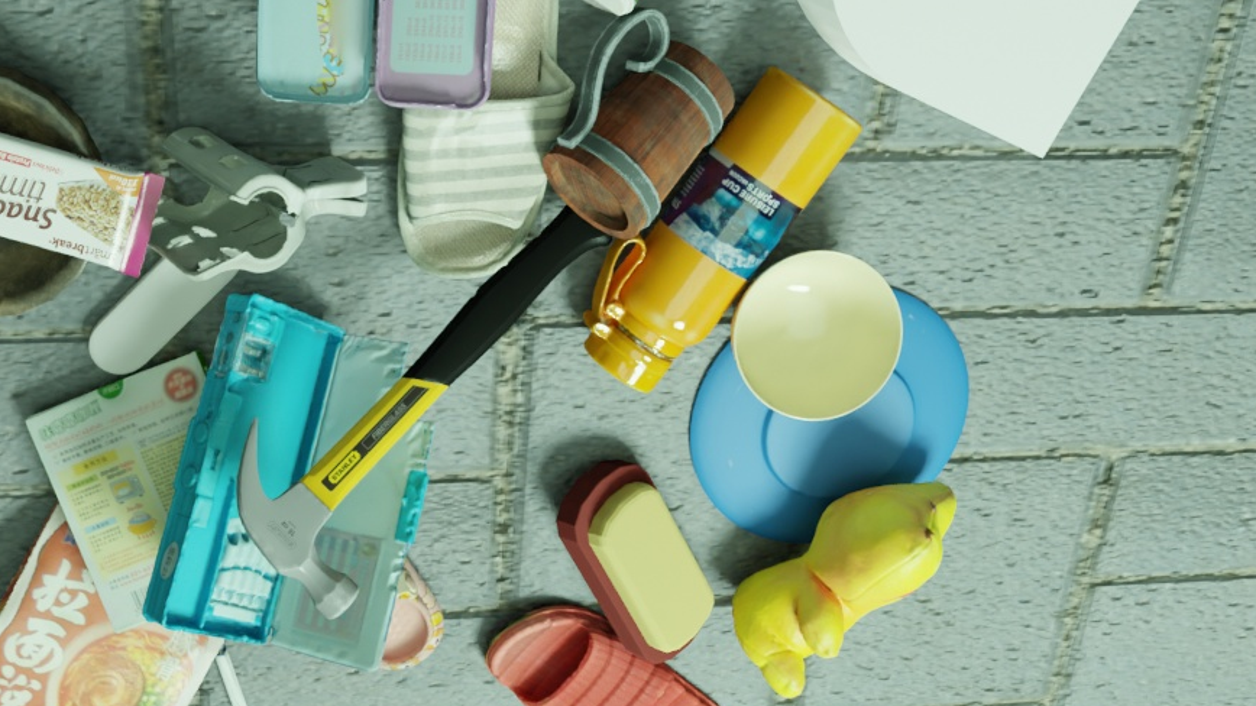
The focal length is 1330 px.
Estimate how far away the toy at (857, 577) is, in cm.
103.1
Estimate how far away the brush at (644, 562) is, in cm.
102.6
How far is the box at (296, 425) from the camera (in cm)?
90.6
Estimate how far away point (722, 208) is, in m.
0.885
